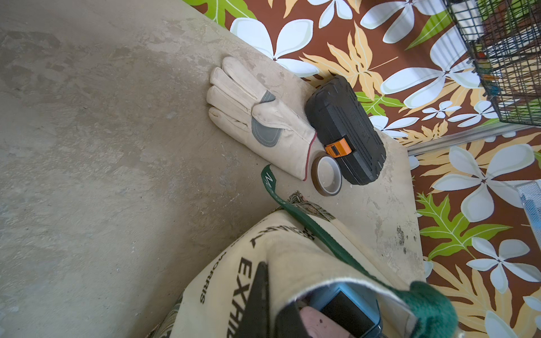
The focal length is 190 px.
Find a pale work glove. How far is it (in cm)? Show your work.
Position in the image: (256, 119)
Edges: (210, 77), (307, 164)
Size in the image = sqrt((307 - 210)^2 + (164 - 77)^2) = 130 px
Real size ≈ 24.6 cm
Depth = focal length * real size / size in the image = 190 * 24.6 / 130 = 36.0 cm
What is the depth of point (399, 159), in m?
0.716
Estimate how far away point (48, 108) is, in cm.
20.9
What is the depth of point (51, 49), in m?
0.220
